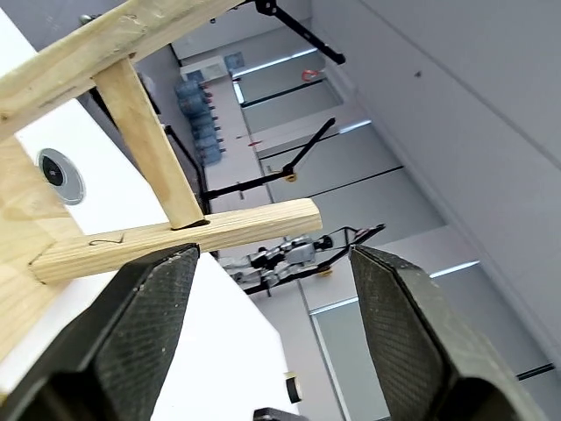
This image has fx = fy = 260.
Verify: point (365, 250) has smaller depth from the camera than point (35, 356). Format: JSON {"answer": true}
Depth estimate for point (125, 368), please. Report lengths in millimetres. Format: JSON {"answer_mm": 60}
In this image, is point (230, 298) over 1200 mm away from the camera? Format: JSON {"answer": false}
I need to know: is point (135, 292) over 28 mm from the camera? Format: JSON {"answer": true}
